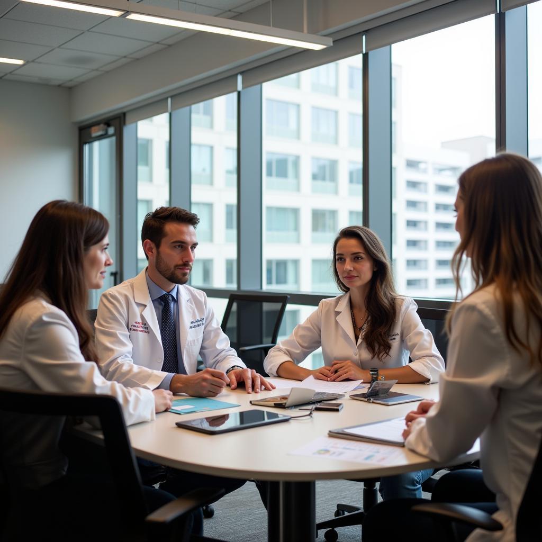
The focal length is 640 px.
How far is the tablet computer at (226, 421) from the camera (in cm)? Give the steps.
Edge pixels: (176, 425), (290, 417)
Physical size parallel to the image plane ≈ 30.7 cm
Size in the image = √((290 − 176)² + (425 − 417)²) = 114 px
Depth = focal length × physical size ÷ size in the image = 640 × 30.7 ÷ 114 = 172.4 cm
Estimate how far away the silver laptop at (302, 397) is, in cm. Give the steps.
Edge pixels: (250, 403), (343, 394)
Physical size parallel to the image plane ≈ 28.5 cm
Size in the image = √((343 − 250)² + (403 − 394)²) = 93 px
Depth = focal length × physical size ÷ size in the image = 640 × 28.5 ÷ 93 = 196.1 cm
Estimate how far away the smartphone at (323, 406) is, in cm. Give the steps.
Edge pixels: (298, 407), (343, 407)
Physical size parallel to the image plane ≈ 13.2 cm
Size in the image = 343 − 298 = 45 px
Depth = focal length × physical size ÷ size in the image = 640 × 13.2 ÷ 45 = 187.7 cm
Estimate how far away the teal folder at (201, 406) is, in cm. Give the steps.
Edge pixels: (170, 412), (237, 403)
Physical size parallel to the image plane ≈ 20.4 cm
Size in the image = √((237 − 170)² + (412 − 403)²) = 68 px
Depth = focal length × physical size ÷ size in the image = 640 × 20.4 ÷ 68 = 192.0 cm
